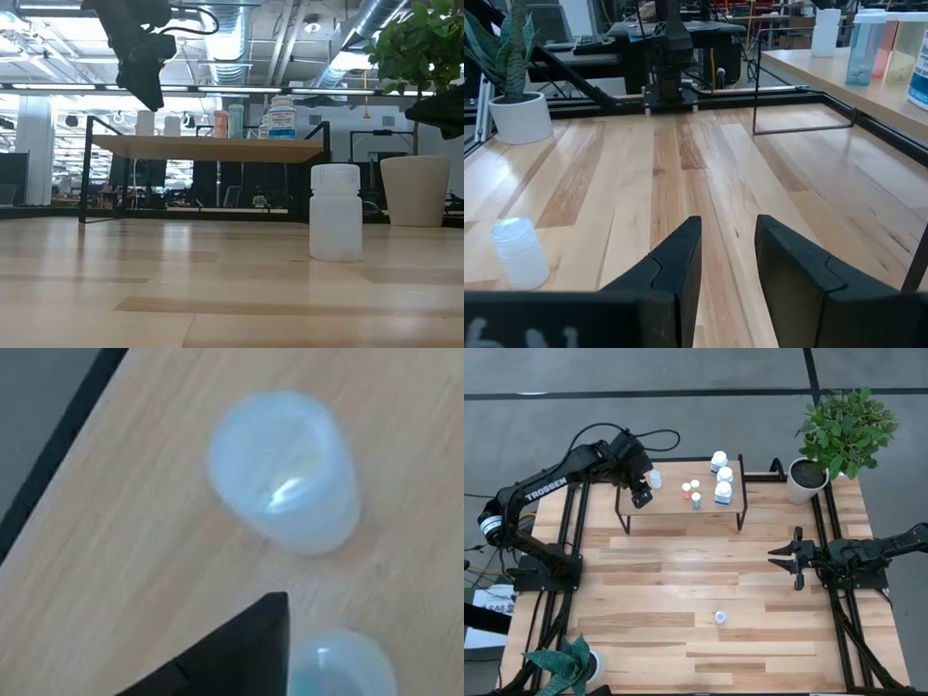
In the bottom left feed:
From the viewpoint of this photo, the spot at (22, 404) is 1342 millimeters away.
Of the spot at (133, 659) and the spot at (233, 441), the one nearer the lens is the spot at (233, 441).
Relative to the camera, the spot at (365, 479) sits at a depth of 179 millimeters.
